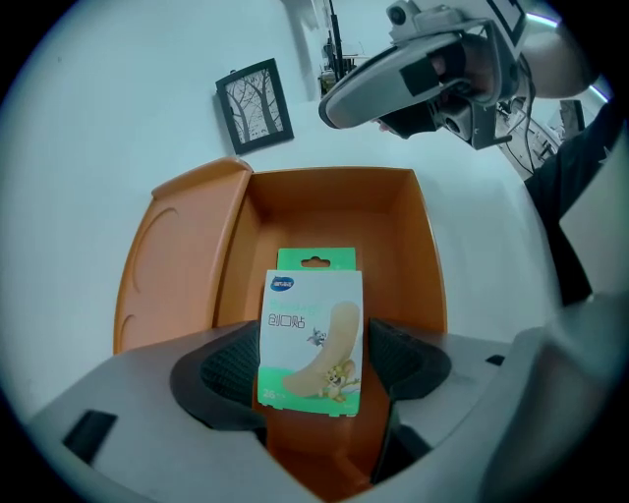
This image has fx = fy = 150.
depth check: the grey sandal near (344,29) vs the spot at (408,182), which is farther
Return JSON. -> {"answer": null}
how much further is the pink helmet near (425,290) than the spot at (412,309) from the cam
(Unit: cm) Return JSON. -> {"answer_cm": null}
Find the orange plastic container and give the pixel. Return JSON. -> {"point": [335, 211]}
